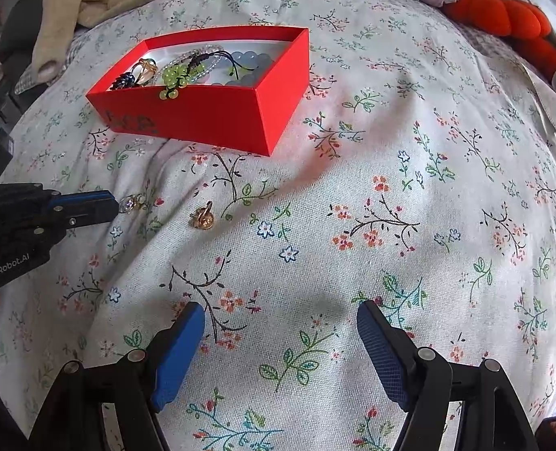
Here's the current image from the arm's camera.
How far does the camera sit from the spot at pixel [135, 259] (m)? Leave out the unit.
0.127
How far is the spot at pixel [387, 200] from where the picture was taken (m)? Leave out the unit.
0.145
Checking: how far is the spot at pixel [155, 394] from the spot at pixel [135, 259] (m)? Leave out the unit.
0.090
